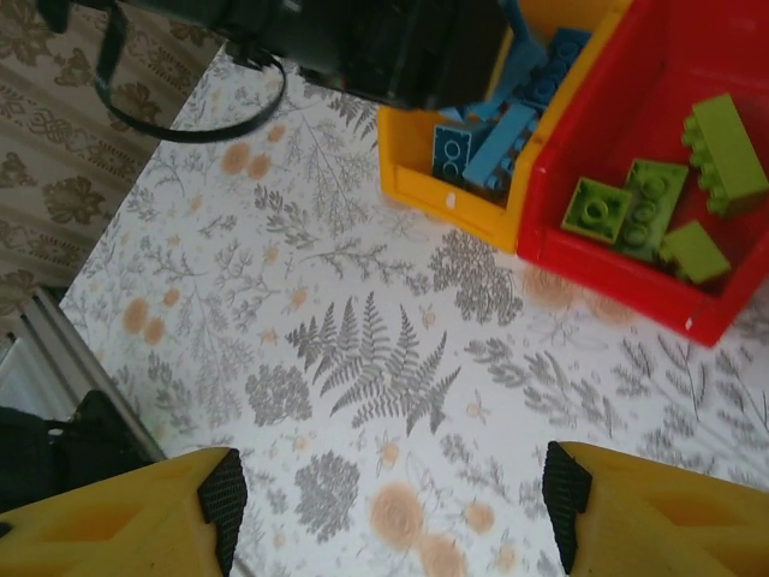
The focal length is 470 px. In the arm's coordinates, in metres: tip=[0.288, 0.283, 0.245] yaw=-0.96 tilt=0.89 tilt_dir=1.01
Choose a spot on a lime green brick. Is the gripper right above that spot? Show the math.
Lime green brick: pixel (598, 204)
Spot straight below the gripper: (557, 462)
Offset right in the picture ≈ 0.050 m
Offset up in the picture ≈ 0.145 m
Picture right, in the arm's axes = (cos(yaw), sin(yaw)) = (cos(-0.96), sin(-0.96)) = (0.574, -0.819)
Picture up, in the arm's axes = (-sin(yaw), cos(yaw)) = (0.819, 0.574)
Move = offset right × picture right + offset up × picture up = 0.050 × (0.574, -0.819) + 0.145 × (0.819, 0.574) = (0.147, 0.042) m
Goal = tip + move = (0.288, 0.283) + (0.147, 0.042) = (0.435, 0.325) m
Distance to move = √(0.147² + 0.042²) = 0.153 m
Lined up (within 0.02 m)? 0.153 ≥ 0.02, so no
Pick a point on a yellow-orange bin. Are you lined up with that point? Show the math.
Yellow-orange bin: pixel (410, 183)
Spot straight below the gripper: (557, 462)
Offset right in the picture ≈ -0.069 m
Offset up in the picture ≈ 0.194 m
Picture right, in the arm's axes = (cos(yaw), sin(yaw)) = (cos(-0.96), sin(-0.96)) = (0.574, -0.819)
Picture up, in the arm's axes = (-sin(yaw), cos(yaw)) = (0.819, 0.574)
Move = offset right × picture right + offset up × picture up = -0.069 × (0.574, -0.819) + 0.194 × (0.819, 0.574) = (0.119, 0.168) m
Goal = tip + move = (0.288, 0.283) + (0.119, 0.168) = (0.407, 0.451) m
Distance to move = √(0.119² + 0.168²) = 0.206 m
Lined up (within 0.02 m)? 0.206 ≥ 0.02, so no
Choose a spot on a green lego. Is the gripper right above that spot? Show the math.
Green lego: pixel (733, 174)
Spot straight below the gripper: (557, 462)
Offset right in the picture ≈ 0.119 m
Offset up in the picture ≈ 0.145 m
Picture right, in the arm's axes = (cos(yaw), sin(yaw)) = (cos(-0.96), sin(-0.96)) = (0.574, -0.819)
Picture up, in the arm's axes = (-sin(yaw), cos(yaw)) = (0.819, 0.574)
Move = offset right × picture right + offset up × picture up = 0.119 × (0.574, -0.819) + 0.145 × (0.819, 0.574) = (0.187, -0.014) m
Goal = tip + move = (0.288, 0.283) + (0.187, -0.014) = (0.475, 0.269) m
Distance to move = √(0.187² + (-0.014)²) = 0.188 m
Lined up (within 0.02 m)? 0.188 ≥ 0.02, so no
